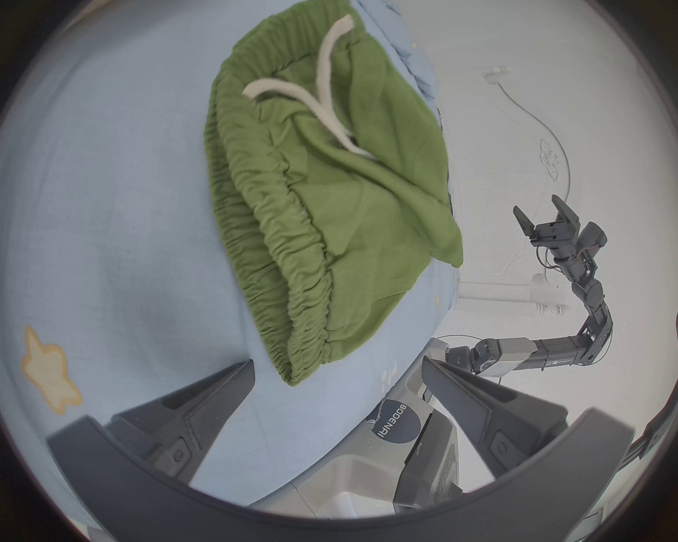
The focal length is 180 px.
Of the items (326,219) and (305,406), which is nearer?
(326,219)

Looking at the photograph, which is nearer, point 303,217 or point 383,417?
point 303,217

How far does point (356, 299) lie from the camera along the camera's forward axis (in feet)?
0.38

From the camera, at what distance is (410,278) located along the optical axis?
214 mm

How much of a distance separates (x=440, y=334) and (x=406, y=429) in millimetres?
439

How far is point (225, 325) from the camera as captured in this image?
0.08 m

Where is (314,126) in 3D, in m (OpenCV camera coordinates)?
(-0.016, -0.091, 0.096)

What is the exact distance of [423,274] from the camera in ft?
1.12

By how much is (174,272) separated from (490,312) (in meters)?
1.02

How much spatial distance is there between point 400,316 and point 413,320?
0.234 ft

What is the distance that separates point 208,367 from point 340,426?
149 mm

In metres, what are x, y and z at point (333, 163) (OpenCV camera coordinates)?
(-0.004, -0.076, 0.118)

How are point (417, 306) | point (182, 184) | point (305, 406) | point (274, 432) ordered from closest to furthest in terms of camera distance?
point (182, 184) → point (274, 432) → point (305, 406) → point (417, 306)

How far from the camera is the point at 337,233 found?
9.8cm

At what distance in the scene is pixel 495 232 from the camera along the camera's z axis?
2.230 ft

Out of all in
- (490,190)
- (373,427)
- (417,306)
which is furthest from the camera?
(490,190)

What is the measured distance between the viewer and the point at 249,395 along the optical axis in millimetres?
86

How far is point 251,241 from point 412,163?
5.83 inches

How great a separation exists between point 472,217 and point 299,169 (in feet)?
3.15

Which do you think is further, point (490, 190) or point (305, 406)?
point (490, 190)

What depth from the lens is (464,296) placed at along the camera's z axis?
0.79 m

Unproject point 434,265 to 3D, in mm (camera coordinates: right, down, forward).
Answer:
(238, -16, 424)

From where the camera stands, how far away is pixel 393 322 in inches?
9.15
